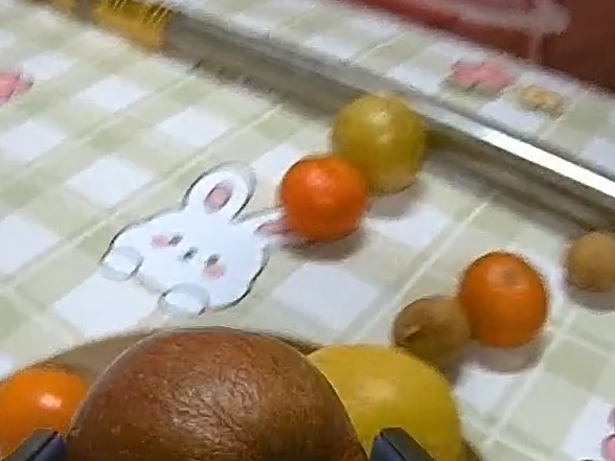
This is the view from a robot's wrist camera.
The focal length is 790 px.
### Suppose a robot must pull the tangerine @ column 502, row 292, not push it, so it ends up further off-centre in the image. Which side of the tangerine @ column 502, row 292 should the gripper hold, right or left?
Right.

### A robot computes the horizontal offset from the yellow-green fruit @ column 380, row 132 to the tangerine @ column 502, row 292 in image pixels, with x increasing rightward. Is that offset negative or positive?
Positive.

